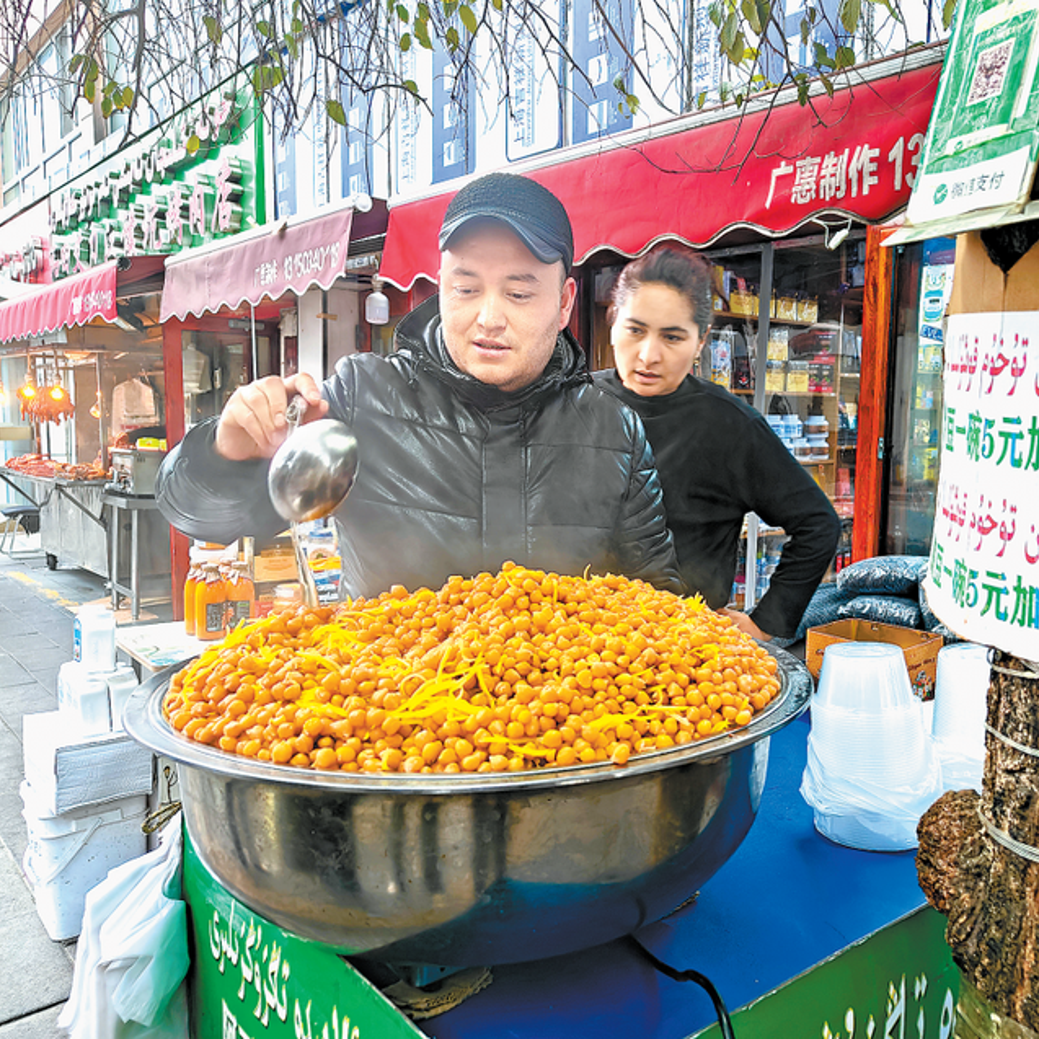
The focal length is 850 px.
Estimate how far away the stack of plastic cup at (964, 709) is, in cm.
181.4
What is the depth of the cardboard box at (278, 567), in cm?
494.1
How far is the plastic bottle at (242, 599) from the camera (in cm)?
431.6
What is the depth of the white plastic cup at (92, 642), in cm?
314.3
